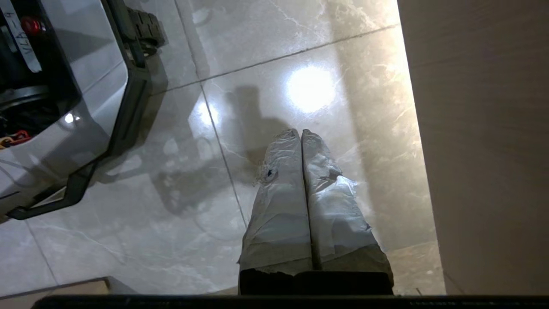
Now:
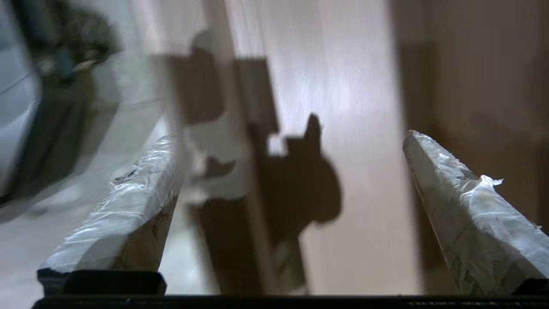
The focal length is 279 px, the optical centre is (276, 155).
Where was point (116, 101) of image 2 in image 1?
[165, 84]
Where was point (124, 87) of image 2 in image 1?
[170, 73]
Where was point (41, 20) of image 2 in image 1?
[126, 22]
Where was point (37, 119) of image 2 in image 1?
[129, 92]
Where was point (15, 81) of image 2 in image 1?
[116, 66]
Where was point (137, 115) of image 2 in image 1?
[182, 94]
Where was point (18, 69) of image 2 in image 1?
[117, 57]
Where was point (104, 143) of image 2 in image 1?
[158, 119]
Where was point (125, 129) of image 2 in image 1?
[173, 106]
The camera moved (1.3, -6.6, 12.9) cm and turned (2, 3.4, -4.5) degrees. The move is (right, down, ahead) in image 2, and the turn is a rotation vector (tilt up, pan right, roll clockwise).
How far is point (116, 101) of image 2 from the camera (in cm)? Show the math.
Same point in image 1: (165, 84)
Lens distortion: small
Without the rotation = (165, 84) rotated by (-2, -3.4, 4.5) degrees = (152, 83)
Disparity in x = 152 - 116 = 36 px
Pixels from centre = 152 - 276 = -124 px
Depth = (focal length × move right - pixels from centre × move ahead) / disparity = (279 × 1.3 - (-124) × 12.9) / 36 = (362.7 - (-1599.6)) / 36 = 1962.3 / 36 = 54.5 cm
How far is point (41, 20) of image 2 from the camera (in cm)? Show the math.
Same point in image 1: (126, 22)
Lens distortion: small
Without the rotation = (126, 22) rotated by (-2, -3.4, 4.5) degrees = (118, 17)
Disparity in x = 118 - 41 = 77 px
Pixels from centre = 118 - 276 = -158 px
Depth = (focal length × move right - pixels from centre × move ahead) / disparity = (279 × 1.3 - (-158) × 12.9) / 77 = (362.7 - (-2038.2)) / 77 = 2400.9 / 77 = 31.2 cm
